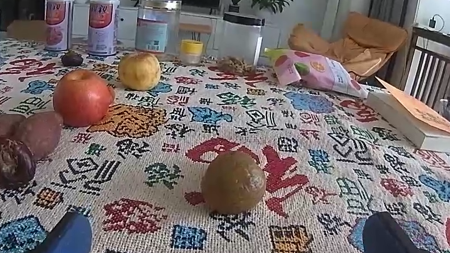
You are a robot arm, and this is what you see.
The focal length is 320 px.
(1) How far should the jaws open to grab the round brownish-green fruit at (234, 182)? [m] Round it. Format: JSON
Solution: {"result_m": 0.05}
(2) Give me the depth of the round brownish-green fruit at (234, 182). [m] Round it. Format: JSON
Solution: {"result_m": 0.23}
